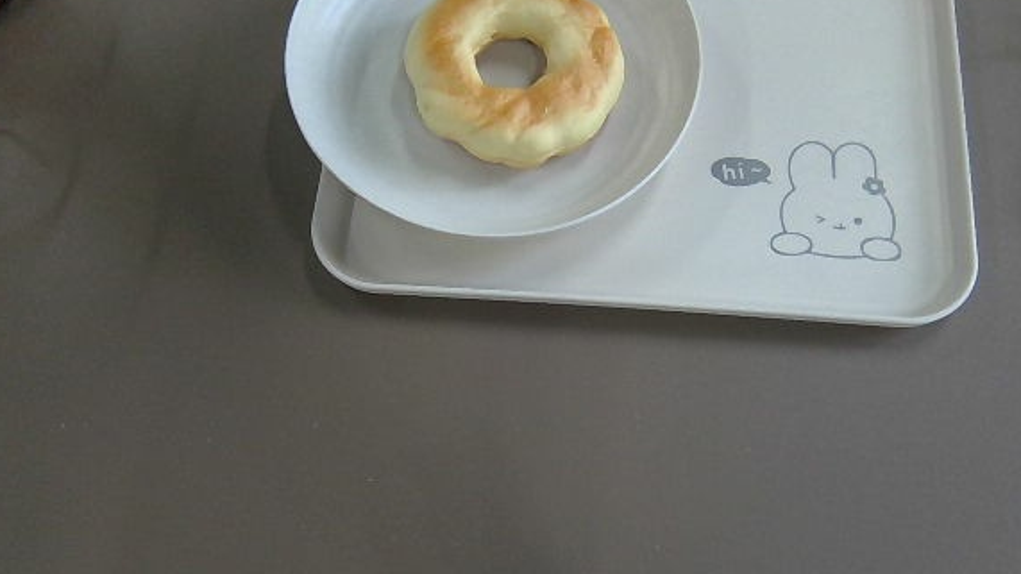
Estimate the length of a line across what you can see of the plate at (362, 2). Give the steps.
True size ≈ 19.7 cm
Opposite edges: (286, 83), (700, 83)
Apparent size = 700 - 286 = 414 px
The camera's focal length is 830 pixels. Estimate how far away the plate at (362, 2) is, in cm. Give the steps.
Depth = focal length × true size / apparent size = 830 × 19.7 / 414 = 39.5 cm
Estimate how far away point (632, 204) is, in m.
0.404
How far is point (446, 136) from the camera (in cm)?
39.7
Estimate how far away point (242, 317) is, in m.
0.399
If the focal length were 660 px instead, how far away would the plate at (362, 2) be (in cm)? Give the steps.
Depth = focal length × true size / apparent size = 660 × 19.7 / 414 = 31.4 cm
